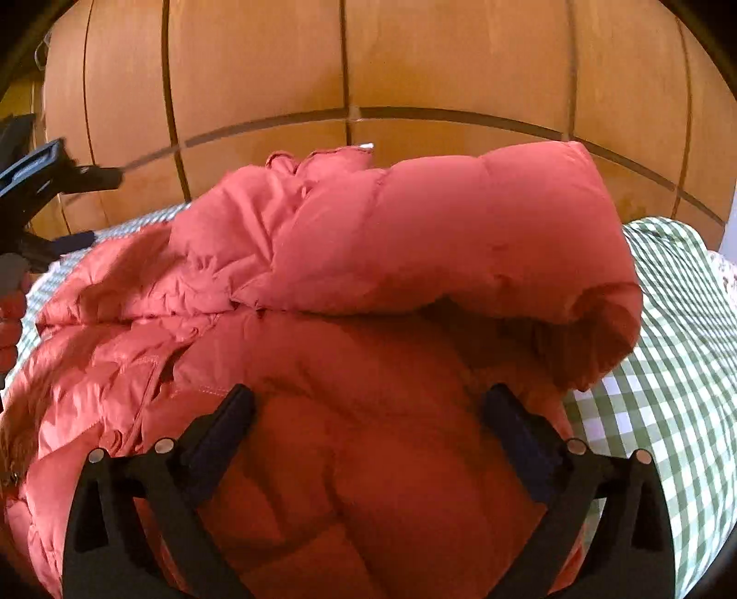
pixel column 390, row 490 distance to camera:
8.3 cm.
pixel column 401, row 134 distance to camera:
41.2 cm.
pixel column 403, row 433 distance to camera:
10.1 cm.
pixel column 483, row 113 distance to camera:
35.6 cm.
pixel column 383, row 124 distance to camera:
40.3 cm.
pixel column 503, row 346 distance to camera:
13.0 cm.
